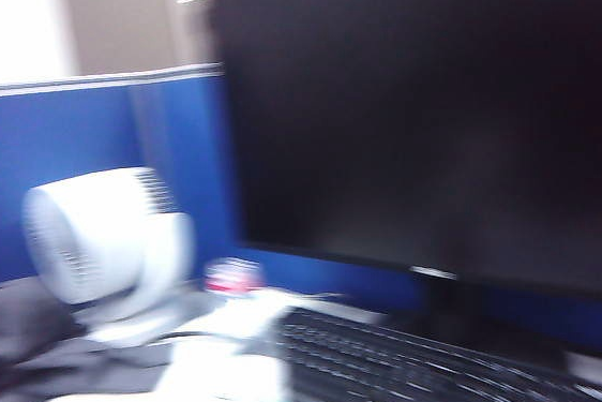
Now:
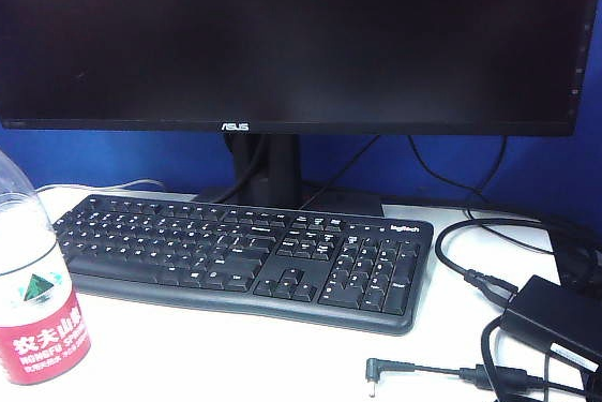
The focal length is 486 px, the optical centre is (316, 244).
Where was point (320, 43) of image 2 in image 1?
[518, 212]
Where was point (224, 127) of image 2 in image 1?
[412, 268]
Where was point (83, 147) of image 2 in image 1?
[285, 260]
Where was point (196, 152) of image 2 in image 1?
[380, 276]
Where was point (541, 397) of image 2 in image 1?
out of view
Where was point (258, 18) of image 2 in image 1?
[460, 188]
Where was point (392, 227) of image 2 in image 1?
[578, 387]
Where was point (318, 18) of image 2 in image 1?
[518, 192]
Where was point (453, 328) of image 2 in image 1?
out of view
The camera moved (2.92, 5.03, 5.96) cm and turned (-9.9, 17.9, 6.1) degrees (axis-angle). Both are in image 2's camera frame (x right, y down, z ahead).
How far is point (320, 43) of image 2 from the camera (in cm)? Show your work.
In image 1: (518, 212)
Lens distortion: small
Corrected for the turn = (518, 212) rotated by (9.9, -17.9, -6.1) degrees = (350, 118)
Shift in y = 118 - 43 = 75 px
Pixels from centre = 118 - 244 = -126 px
Depth = (focal length × move down - pixels from centre × move ahead) / shift = (486 × 5.03 - (-126) × 5.96) / 75 = (2444.58 - (-750.96)) / 75 = 3195.54 / 75 = 42.6 cm
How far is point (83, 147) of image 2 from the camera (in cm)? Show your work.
In image 1: (285, 260)
Lens distortion: small
Corrected for the turn = (285, 260) rotated by (9.9, -17.9, -6.1) degrees = (120, 185)
Shift in y = 185 - 147 = 38 px
Pixels from centre = 185 - 244 = -59 px
Depth = (focal length × move down - pixels from centre × move ahead) / shift = (486 × 5.03 - (-59) × 5.96) / 38 = (2444.58 - (-351.64)) / 38 = 2796.22 / 38 = 73.6 cm
